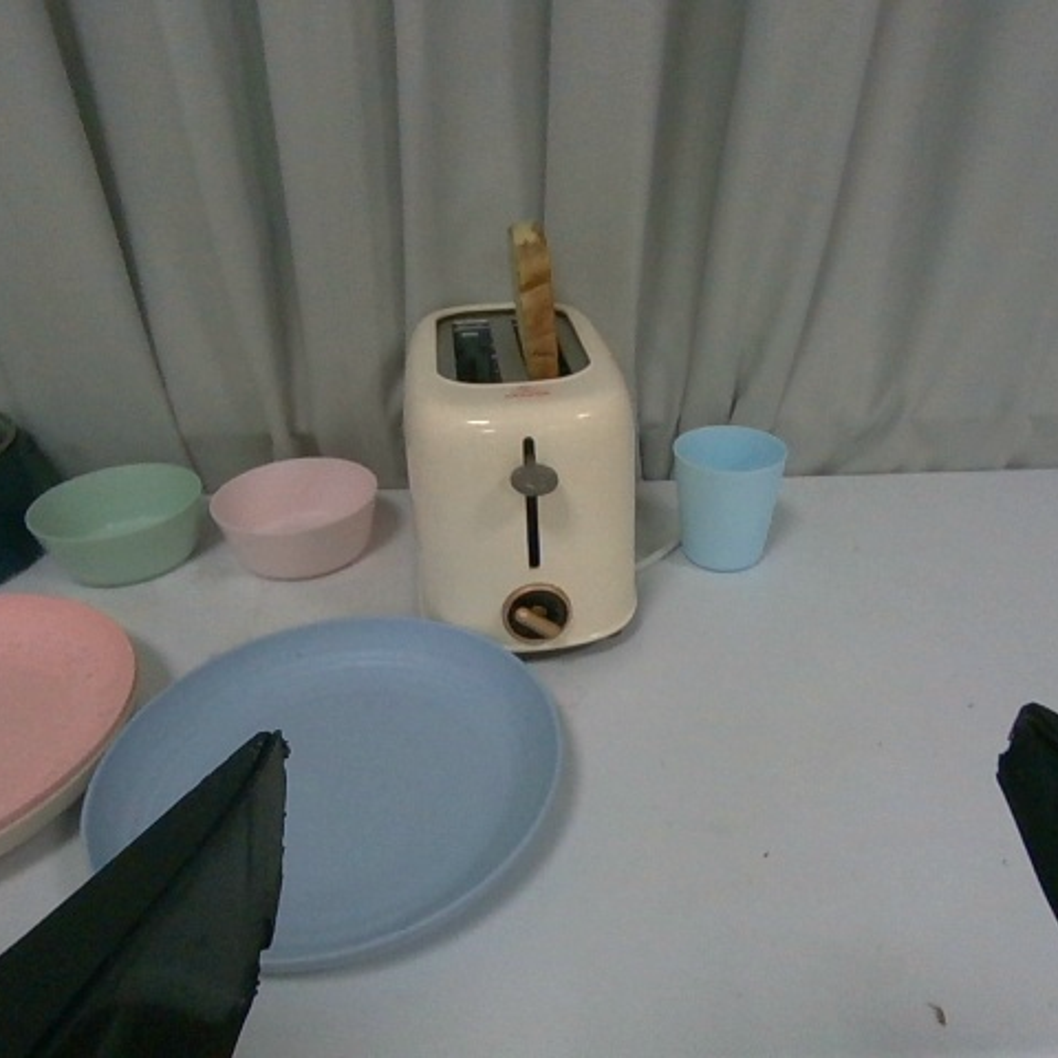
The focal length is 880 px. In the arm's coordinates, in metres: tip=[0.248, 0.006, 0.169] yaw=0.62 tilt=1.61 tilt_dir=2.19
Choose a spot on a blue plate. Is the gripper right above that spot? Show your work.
Blue plate: at (329, 772)
Where the gripper would land: below the image
Offset right in the image ~ -0.123 m
Offset up in the image ~ 0.267 m
Image right, in the arm's axes = (cos(yaw), sin(yaw)) = (cos(0.62), sin(0.62)) = (0.814, 0.581)
Image up, in the arm's axes = (-sin(yaw), cos(yaw)) = (-0.581, 0.814)
Move = offset right * image right + offset up * image up = -0.123 * (0.814, 0.581) + 0.267 * (-0.581, 0.814) = (-0.255, 0.146) m
Target = tip + move = (0.248, 0.006) + (-0.255, 0.146) = (-0.007, 0.152) m
Length of the move = sqrt((-0.255)**2 + 0.146**2) = 0.294 m
Lined up (within 0.02 m)? 0.294 >= 0.02, so no
